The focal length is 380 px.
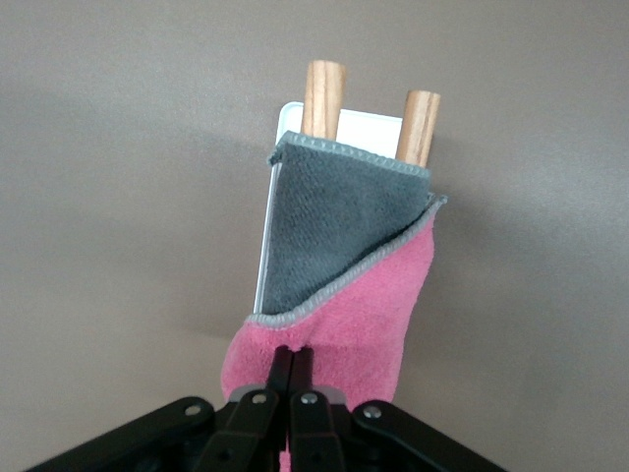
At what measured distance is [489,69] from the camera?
261 millimetres

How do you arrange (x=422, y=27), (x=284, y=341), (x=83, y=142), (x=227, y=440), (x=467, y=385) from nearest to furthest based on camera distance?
(x=227, y=440) < (x=284, y=341) < (x=422, y=27) < (x=83, y=142) < (x=467, y=385)

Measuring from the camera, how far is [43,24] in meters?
0.267

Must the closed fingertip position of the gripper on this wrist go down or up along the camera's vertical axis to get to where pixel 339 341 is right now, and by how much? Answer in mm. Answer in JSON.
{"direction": "up", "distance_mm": 18}

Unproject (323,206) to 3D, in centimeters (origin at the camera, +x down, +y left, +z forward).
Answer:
(-1.4, -0.2, 15.2)

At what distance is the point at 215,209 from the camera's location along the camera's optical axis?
0.944 feet

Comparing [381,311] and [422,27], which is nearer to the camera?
[381,311]

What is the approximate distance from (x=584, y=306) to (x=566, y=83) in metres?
0.165

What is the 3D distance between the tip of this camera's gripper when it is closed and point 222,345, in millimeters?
161

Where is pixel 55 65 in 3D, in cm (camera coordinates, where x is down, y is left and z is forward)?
(-12.6, 18.9, 27.2)

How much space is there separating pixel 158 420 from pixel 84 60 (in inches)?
10.78

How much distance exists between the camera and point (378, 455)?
105 mm

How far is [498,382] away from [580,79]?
232mm

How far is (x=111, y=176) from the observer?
0.286 m

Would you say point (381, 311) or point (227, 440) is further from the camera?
point (381, 311)

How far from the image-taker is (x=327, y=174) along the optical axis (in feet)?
0.487

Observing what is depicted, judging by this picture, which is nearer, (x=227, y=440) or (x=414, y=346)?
(x=227, y=440)

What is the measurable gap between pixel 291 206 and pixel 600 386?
0.309 meters

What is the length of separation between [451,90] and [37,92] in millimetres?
299

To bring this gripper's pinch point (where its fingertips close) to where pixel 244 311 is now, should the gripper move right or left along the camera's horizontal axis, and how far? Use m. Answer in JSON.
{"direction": "left", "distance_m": 0.048}

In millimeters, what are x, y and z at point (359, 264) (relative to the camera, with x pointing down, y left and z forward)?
(10, -18, 161)

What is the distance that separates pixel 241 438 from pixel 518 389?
28.9cm

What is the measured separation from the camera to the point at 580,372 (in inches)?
11.78

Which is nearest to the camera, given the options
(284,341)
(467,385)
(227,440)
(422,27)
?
(227,440)

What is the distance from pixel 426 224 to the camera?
0.175 meters

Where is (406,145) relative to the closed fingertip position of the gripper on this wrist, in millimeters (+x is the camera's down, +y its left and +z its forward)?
(-106, -51, 11)

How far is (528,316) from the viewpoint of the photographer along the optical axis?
0.293m
